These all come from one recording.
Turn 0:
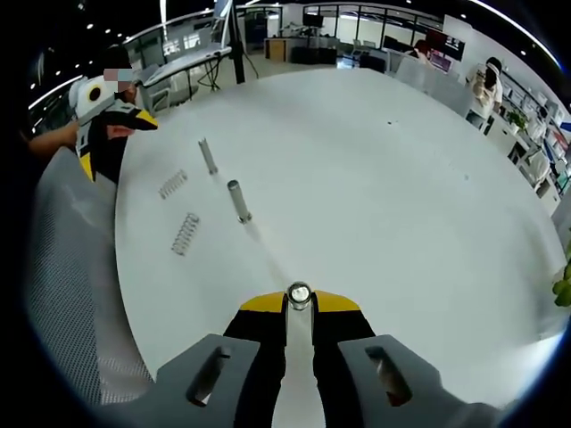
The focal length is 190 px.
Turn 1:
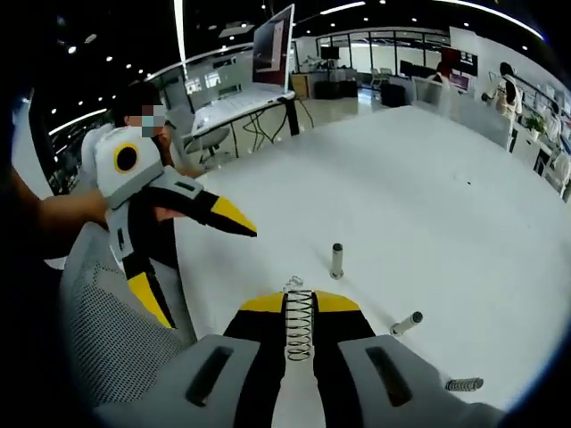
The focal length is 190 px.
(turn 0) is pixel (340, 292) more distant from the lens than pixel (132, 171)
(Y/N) N.
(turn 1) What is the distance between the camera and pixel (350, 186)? Roughly 0.35 meters.
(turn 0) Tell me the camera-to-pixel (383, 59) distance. 3.09 meters, roughly.
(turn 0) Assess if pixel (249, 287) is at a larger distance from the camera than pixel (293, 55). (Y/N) N.
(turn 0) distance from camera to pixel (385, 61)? It's 3.10 meters away.
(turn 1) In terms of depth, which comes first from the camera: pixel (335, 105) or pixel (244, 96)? Closer: pixel (244, 96)
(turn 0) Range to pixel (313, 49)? Depth: 3.60 meters.
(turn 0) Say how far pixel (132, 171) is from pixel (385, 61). Approximately 5.12 meters.
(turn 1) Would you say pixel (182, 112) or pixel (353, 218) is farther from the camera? Pixel (182, 112) lies farther out.
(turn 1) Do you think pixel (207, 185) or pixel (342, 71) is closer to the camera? Closer: pixel (207, 185)
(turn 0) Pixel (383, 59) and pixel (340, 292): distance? The distance is about 5.13 meters.
